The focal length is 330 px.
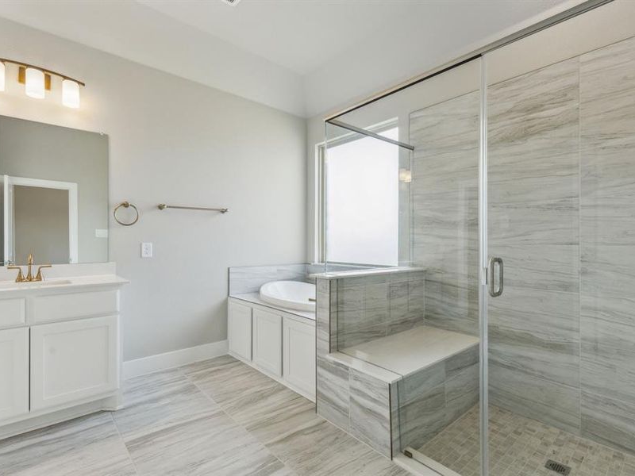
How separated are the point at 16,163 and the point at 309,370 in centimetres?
242

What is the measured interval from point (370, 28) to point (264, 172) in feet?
5.27

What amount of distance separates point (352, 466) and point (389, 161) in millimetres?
1846

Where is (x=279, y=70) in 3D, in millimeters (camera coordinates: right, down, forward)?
(-389, -1723, 3428)

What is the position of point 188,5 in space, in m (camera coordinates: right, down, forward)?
(-1.00, -1.80, 2.57)

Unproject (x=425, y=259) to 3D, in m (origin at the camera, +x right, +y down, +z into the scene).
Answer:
(0.71, 0.14, 2.22)

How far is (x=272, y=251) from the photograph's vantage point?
356 centimetres

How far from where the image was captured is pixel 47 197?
7.50 feet

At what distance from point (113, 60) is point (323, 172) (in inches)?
78.5

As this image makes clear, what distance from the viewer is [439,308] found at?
2.14 meters

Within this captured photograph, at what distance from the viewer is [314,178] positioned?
3762 mm

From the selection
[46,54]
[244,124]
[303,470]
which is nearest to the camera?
[303,470]

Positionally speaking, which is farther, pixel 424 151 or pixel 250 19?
pixel 250 19

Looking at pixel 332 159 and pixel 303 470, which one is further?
pixel 332 159

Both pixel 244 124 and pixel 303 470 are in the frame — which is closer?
pixel 303 470

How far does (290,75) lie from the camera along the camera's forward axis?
3.52 m

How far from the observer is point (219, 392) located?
2.41 meters

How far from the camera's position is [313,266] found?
376cm

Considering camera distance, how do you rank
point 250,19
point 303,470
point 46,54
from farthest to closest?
1. point 250,19
2. point 46,54
3. point 303,470

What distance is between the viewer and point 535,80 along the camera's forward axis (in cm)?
196

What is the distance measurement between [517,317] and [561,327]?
0.26 metres

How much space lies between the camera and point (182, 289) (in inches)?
115

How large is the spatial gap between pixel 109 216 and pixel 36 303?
0.86 m
